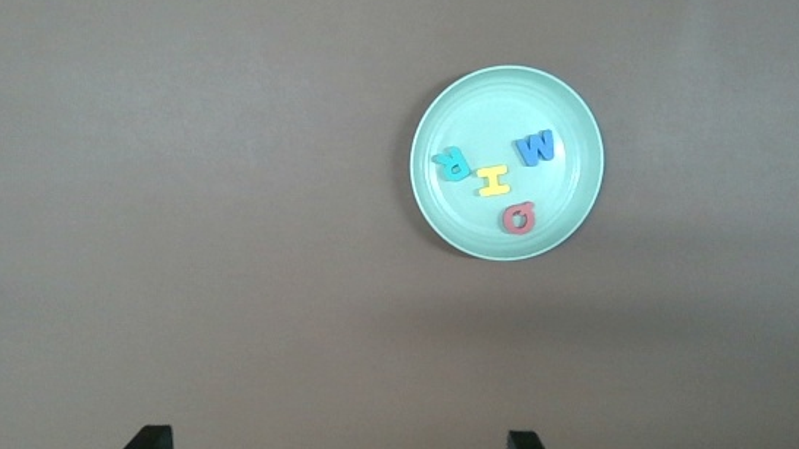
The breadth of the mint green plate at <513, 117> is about 19.8 cm.
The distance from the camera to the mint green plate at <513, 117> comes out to 59.5 cm.
